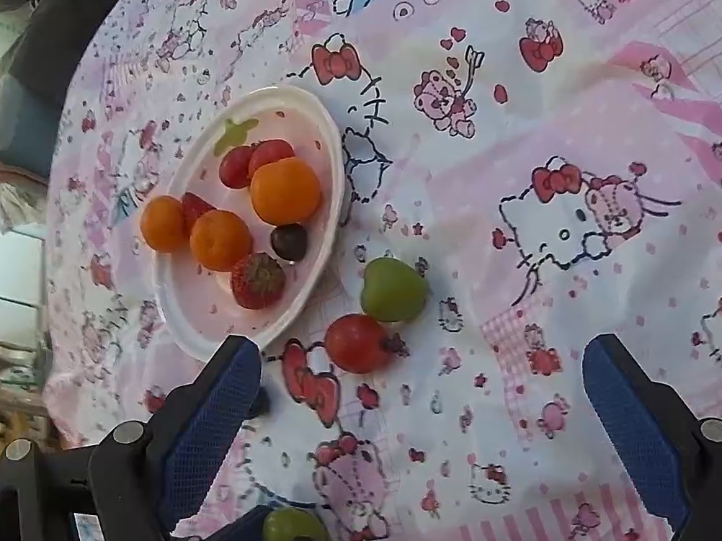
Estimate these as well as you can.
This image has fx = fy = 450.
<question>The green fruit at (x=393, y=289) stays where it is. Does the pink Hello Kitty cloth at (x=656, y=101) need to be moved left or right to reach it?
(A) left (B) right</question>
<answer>(A) left</answer>
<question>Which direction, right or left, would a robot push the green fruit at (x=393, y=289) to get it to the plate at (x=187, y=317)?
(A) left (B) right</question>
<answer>(A) left</answer>
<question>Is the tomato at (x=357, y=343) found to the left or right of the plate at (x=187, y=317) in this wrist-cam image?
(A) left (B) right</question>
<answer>(B) right</answer>
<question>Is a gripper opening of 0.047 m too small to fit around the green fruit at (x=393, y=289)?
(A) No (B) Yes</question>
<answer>(A) No</answer>
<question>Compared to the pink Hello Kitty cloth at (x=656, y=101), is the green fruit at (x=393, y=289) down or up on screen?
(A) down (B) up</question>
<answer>(A) down</answer>
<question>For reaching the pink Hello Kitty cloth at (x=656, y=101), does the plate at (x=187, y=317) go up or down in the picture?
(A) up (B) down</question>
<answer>(A) up</answer>
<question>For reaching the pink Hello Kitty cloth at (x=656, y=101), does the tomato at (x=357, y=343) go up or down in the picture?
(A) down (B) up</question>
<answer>(B) up</answer>
